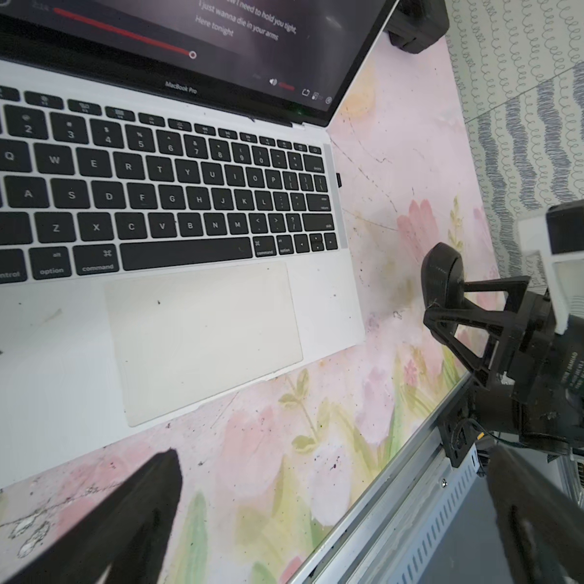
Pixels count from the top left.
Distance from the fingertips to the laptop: 18.5cm.
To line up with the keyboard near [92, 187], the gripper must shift left.
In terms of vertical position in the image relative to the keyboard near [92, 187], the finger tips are further down.
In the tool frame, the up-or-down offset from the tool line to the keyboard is 4.7cm up.
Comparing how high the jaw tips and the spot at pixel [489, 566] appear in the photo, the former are higher.
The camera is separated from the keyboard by 20.0cm.
